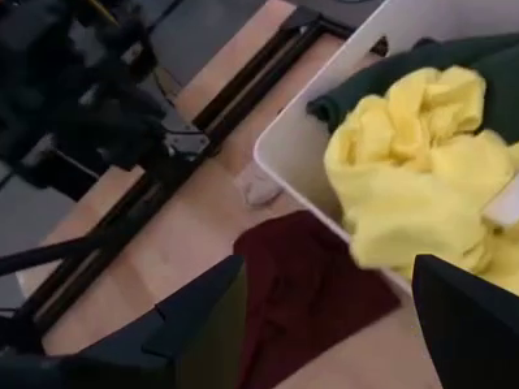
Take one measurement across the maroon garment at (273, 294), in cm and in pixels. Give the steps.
Actual size ≈ 18.6 cm
Endpoints: (238, 240), (315, 357)
Apparent size = √((315 − 238)² + (357 − 240)²) = 140 px
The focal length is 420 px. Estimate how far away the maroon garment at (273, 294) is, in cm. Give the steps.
Distance from the camera = focal length × actual size / apparent size = 420 × 18.6 / 140 = 55.8 cm
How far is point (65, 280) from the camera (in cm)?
72.6
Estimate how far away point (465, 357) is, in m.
0.08
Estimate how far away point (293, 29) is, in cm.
75.3
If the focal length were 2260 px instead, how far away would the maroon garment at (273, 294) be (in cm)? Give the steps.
Distance from the camera = focal length × actual size / apparent size = 2260 × 18.6 / 140 = 300.3 cm
